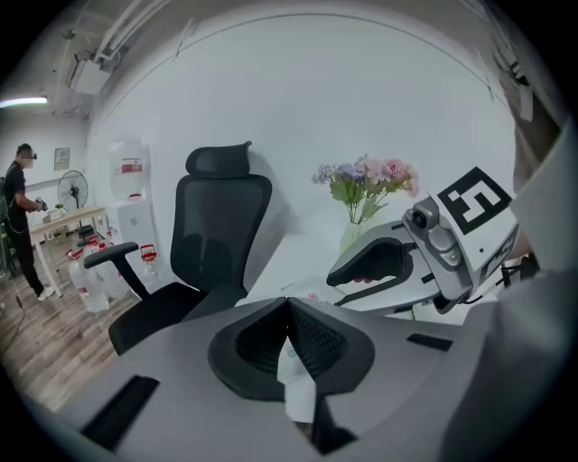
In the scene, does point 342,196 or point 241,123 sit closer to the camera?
point 342,196

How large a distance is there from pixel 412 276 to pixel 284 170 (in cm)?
59.7

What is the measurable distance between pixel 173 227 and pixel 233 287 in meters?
0.548

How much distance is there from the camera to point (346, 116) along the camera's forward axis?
0.466 m

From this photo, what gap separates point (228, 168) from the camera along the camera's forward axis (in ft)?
1.693

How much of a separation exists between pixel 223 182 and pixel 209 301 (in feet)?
1.578

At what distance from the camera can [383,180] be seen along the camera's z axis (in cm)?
27.3

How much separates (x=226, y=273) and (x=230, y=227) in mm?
215

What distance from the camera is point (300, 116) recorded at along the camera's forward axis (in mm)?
498

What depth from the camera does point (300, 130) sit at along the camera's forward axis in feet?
1.698

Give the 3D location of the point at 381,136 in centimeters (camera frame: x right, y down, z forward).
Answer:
(40.9, -42.2, 46.3)

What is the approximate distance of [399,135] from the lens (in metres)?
0.443

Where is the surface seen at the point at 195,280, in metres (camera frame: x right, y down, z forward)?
(-0.504, 0.262, 0.627)

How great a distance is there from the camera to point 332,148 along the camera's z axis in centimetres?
52.0

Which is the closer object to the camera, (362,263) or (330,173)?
(362,263)

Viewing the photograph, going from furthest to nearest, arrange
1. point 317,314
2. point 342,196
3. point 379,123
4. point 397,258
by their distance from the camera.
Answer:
point 379,123 → point 342,196 → point 397,258 → point 317,314

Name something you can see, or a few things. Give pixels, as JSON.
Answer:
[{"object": "pack", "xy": [296, 380]}]

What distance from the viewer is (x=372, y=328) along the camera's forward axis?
50mm
